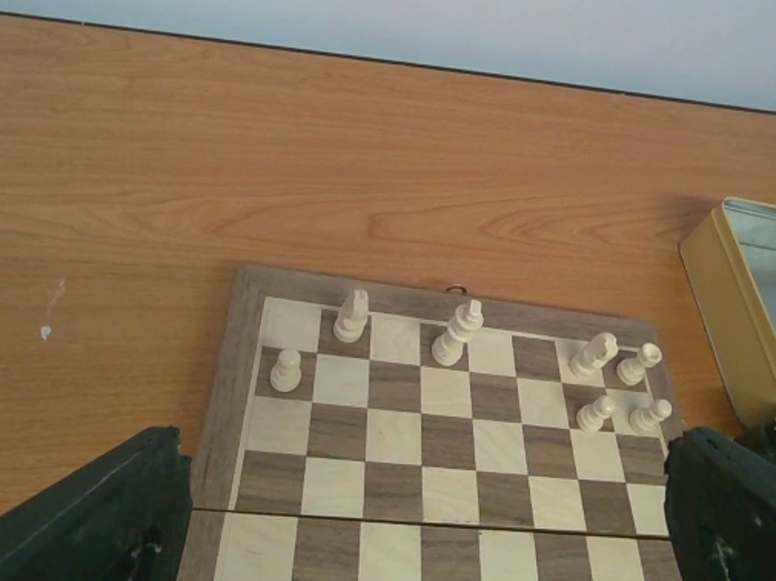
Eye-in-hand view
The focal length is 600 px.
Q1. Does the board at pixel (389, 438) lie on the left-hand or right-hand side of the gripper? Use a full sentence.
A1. Relative to the gripper, the board at pixel (389, 438) is on the left.

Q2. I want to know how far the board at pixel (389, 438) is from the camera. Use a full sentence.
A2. The depth of the board at pixel (389, 438) is 32.5 centimeters.

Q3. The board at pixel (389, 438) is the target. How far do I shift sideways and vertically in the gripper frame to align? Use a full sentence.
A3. To center the board at pixel (389, 438) on the tool axis, the gripper moves 2.0 centimeters to the left and 15.8 centimeters down.

